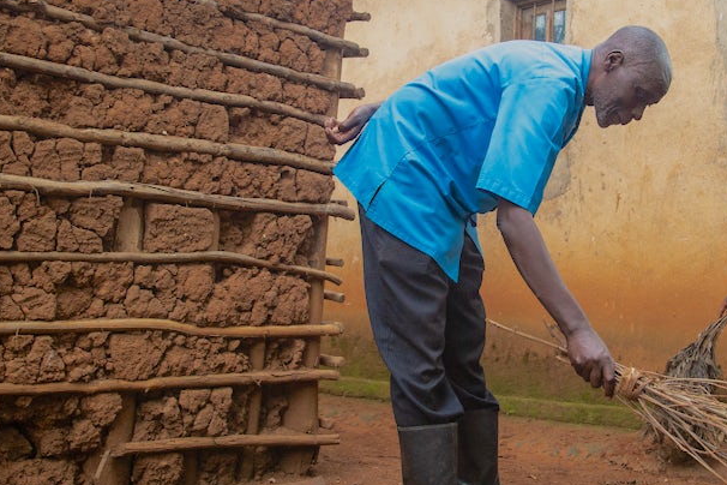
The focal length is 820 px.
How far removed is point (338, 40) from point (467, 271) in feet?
4.71

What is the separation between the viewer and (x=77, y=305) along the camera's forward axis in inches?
120

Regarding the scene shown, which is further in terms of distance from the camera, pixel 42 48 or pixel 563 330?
pixel 42 48

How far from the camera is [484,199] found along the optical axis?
2.48 m

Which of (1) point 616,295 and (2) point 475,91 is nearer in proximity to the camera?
(2) point 475,91

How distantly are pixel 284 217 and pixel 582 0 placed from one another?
10.0 feet

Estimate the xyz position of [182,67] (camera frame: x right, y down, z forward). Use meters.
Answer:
(-0.71, -0.69, 3.29)

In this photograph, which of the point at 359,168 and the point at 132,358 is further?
the point at 132,358

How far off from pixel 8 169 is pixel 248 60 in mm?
1023

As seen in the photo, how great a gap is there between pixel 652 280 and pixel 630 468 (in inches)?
52.3

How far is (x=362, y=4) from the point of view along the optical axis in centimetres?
713

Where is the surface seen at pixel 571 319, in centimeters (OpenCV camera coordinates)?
(55, 20, 210)

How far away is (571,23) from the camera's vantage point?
5.44m

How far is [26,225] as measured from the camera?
2949 millimetres

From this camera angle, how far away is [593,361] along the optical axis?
6.85 ft

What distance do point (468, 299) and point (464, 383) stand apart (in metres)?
0.29

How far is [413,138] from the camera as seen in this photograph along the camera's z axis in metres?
2.50

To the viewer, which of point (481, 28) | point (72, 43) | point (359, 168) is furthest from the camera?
point (481, 28)

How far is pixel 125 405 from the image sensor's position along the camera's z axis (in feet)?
10.2

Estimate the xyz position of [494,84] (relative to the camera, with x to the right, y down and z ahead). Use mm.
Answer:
(403, -484, 2462)

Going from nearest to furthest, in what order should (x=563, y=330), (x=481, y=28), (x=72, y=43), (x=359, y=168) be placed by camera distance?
(x=563, y=330) → (x=359, y=168) → (x=72, y=43) → (x=481, y=28)

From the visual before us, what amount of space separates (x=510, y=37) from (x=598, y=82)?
359 cm

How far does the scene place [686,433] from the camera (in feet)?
8.03
